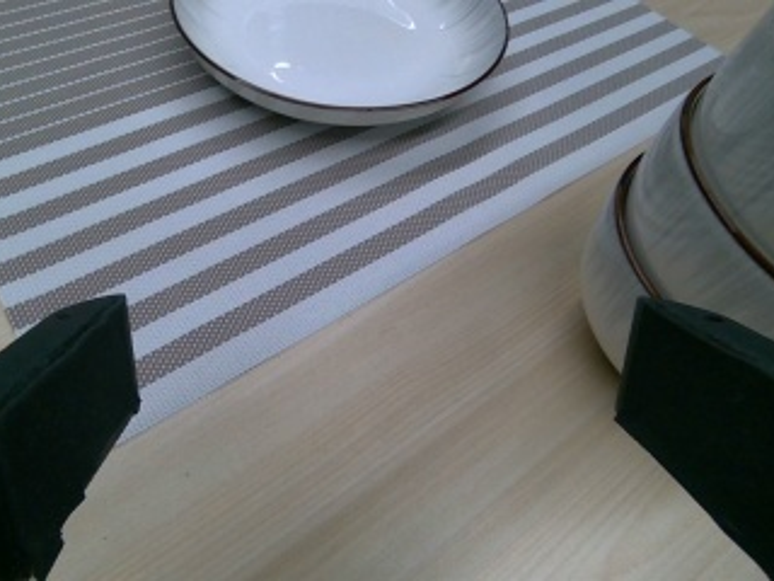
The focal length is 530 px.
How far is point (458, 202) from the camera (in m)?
0.254
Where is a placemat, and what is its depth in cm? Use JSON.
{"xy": [146, 190], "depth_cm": 23.9}
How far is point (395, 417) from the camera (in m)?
0.194
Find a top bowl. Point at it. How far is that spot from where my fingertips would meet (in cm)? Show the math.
Where the fingertips would meet: pixel (373, 325), depth ~ 11.4 cm
Top bowl: pixel (334, 61), depth ~ 29.3 cm
Forward = object depth - fingertip depth = 29.3 - 11.4 = 17.9 cm
Right of the fingertips ~ -0.6 cm
Down from the fingertips ~ -13.6 cm
Total distance = sqrt(forward**2 + right**2 + down**2) = sqrt(17.9**2 + (-0.6)**2 + (-13.6)**2) = 22.5 cm
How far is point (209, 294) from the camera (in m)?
0.214
